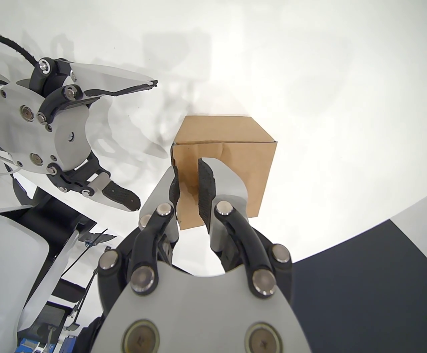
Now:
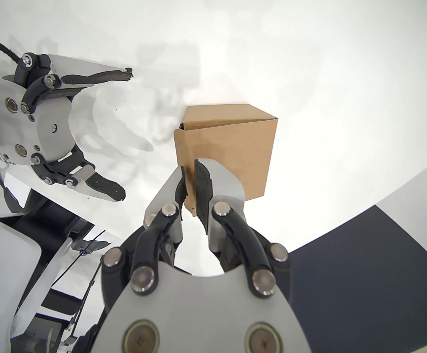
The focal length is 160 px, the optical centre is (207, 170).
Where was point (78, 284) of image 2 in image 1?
[83, 273]
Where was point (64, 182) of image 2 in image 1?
[81, 192]
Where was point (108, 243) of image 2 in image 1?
[113, 236]
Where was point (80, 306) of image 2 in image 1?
[83, 294]
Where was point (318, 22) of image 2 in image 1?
[350, 32]
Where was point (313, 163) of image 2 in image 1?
[330, 177]
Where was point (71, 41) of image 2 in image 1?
[87, 41]
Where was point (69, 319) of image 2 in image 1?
[72, 307]
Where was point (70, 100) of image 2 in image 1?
[88, 107]
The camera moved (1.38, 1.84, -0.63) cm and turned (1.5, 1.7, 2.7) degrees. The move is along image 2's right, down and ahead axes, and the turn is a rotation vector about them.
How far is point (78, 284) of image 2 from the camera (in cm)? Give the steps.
In image 1: (83, 273)
Lens distortion: too large to triangulate
Estimated depth ≈ 158.3 cm
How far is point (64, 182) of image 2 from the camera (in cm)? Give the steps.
In image 1: (81, 192)
Lens distortion: too large to triangulate
Estimated depth ≈ 14.5 cm
